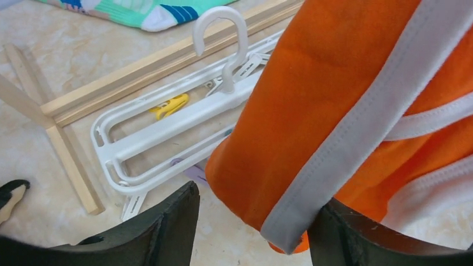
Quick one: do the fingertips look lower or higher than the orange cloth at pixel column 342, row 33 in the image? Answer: Lower.
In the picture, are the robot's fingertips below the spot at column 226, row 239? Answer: No.
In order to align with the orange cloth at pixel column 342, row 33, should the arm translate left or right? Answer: Right.
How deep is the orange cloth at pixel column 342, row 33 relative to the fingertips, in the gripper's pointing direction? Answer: 1.5 centimeters.
